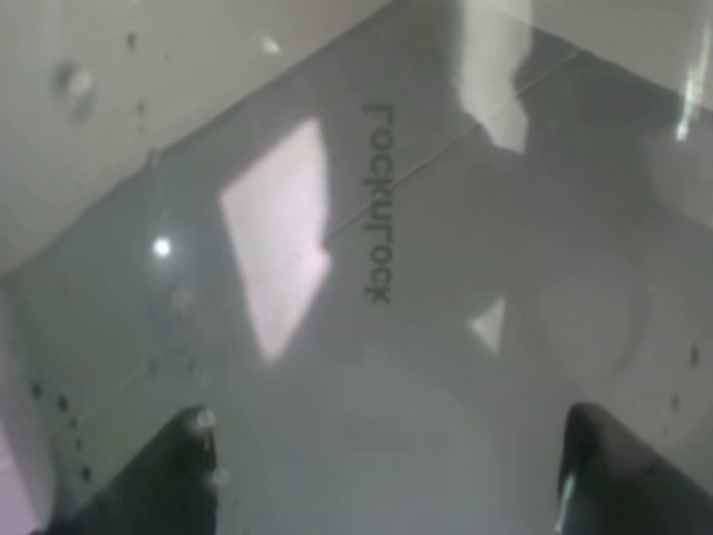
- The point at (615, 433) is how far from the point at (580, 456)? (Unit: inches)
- 0.3in.
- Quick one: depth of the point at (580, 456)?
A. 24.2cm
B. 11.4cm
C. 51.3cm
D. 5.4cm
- B
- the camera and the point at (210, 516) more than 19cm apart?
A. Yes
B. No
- B
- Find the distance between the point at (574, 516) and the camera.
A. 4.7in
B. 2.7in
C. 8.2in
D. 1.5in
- A
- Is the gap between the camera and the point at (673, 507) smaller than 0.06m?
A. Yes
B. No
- B
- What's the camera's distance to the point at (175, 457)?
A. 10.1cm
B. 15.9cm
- A
